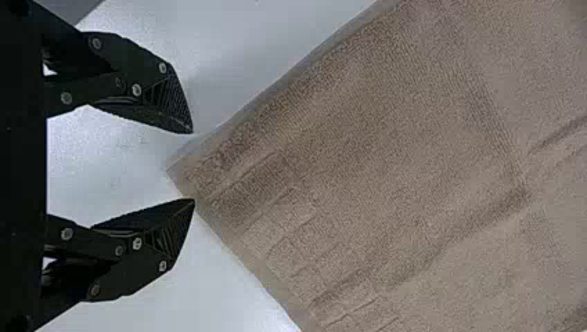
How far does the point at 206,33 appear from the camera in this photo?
0.812ft
